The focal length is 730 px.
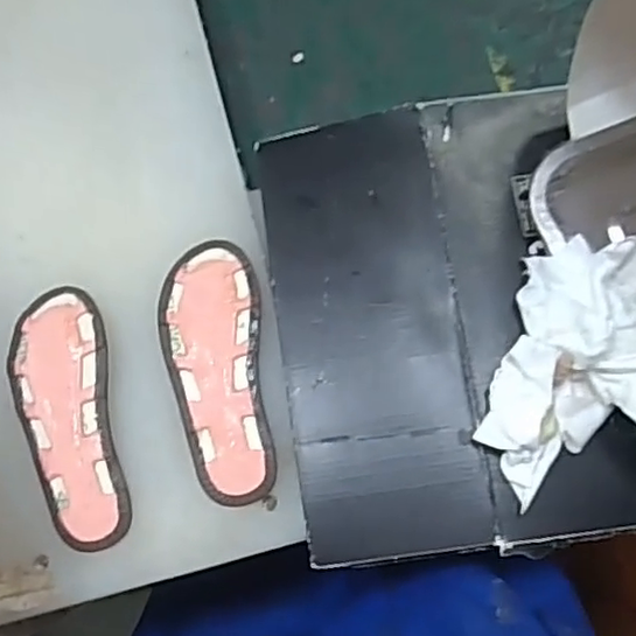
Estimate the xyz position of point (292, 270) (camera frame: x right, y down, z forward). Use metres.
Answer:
(-0.018, -0.028, 0.509)

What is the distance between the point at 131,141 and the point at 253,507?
0.28 m

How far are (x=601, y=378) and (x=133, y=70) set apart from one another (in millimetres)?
396

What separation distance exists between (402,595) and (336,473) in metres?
0.13

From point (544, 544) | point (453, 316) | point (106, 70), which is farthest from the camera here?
point (106, 70)

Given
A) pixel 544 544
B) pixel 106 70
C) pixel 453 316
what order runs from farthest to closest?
pixel 106 70 → pixel 453 316 → pixel 544 544

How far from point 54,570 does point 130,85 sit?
0.35 meters

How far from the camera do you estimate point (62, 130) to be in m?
0.55

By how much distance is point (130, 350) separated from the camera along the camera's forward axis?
495mm

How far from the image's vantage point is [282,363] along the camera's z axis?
487mm

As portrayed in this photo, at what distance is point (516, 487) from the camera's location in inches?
17.66

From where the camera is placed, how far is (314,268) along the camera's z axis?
50.9 cm

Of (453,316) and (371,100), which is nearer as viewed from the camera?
(453,316)

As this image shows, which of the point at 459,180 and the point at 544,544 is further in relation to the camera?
the point at 459,180

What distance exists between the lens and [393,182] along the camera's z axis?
52.6 cm

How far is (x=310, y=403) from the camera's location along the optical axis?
479 millimetres

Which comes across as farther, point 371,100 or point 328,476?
point 371,100

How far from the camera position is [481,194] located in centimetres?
52.2

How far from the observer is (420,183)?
1.727 ft

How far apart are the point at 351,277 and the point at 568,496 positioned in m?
0.20

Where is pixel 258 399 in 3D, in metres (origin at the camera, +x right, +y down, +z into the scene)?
(-0.040, 0.057, 0.477)

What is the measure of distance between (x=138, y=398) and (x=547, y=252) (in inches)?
11.21

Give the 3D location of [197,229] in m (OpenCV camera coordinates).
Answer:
(-0.085, -0.056, 0.524)
